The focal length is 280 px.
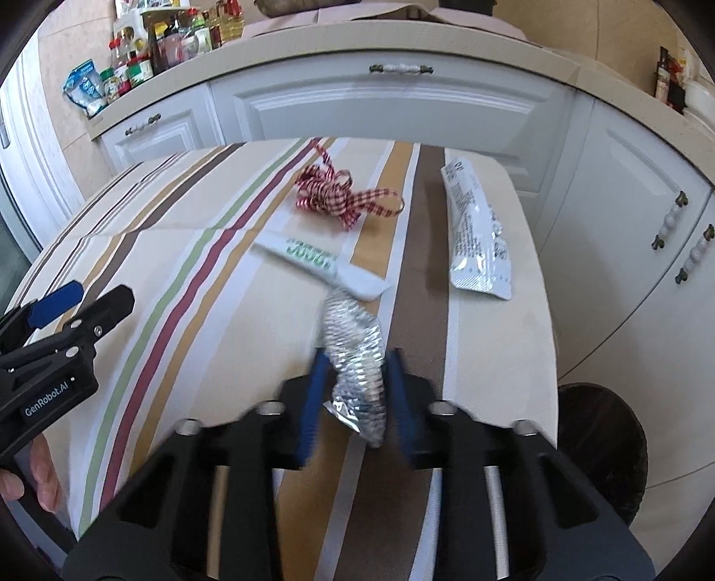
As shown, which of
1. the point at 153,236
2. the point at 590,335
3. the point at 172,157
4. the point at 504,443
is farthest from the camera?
the point at 590,335

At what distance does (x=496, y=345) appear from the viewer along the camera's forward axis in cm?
12.9

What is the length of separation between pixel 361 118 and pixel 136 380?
1.834ft

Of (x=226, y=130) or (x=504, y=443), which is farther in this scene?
(x=226, y=130)

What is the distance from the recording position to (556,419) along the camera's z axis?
99mm

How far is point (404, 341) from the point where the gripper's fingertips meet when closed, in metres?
0.025

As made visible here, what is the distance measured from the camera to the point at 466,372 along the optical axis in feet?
0.400

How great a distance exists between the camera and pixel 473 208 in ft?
0.527

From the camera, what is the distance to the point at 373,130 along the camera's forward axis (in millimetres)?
507

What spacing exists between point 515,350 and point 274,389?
0.124 m

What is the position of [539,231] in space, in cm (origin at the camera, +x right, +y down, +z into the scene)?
(52.2, -16.5, 66.2)

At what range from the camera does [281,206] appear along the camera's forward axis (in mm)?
220

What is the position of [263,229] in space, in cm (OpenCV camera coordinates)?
(-7.3, -4.5, 20.0)

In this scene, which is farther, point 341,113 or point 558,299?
point 558,299

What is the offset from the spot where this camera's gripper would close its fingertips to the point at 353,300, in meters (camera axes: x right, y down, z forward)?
(-0.004, -0.030, 0.010)

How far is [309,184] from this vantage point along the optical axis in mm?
198

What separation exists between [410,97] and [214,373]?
556 mm

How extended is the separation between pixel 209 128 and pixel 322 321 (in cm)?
58.5

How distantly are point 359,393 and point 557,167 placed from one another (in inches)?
29.22

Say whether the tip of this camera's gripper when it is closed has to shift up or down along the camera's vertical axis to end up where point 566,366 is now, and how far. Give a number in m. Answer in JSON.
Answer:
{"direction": "down", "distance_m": 0.163}

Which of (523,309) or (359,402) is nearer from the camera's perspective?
(359,402)

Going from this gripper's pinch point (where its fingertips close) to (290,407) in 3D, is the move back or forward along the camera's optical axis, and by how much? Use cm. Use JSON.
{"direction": "back", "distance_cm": 4.8}

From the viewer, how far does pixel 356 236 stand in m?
0.188

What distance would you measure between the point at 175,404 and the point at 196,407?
1.5 cm

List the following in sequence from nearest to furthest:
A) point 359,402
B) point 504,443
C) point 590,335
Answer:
point 504,443
point 359,402
point 590,335

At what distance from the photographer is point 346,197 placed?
0.176 meters

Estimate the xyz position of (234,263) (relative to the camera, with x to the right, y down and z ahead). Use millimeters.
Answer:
(-87, -18, 179)
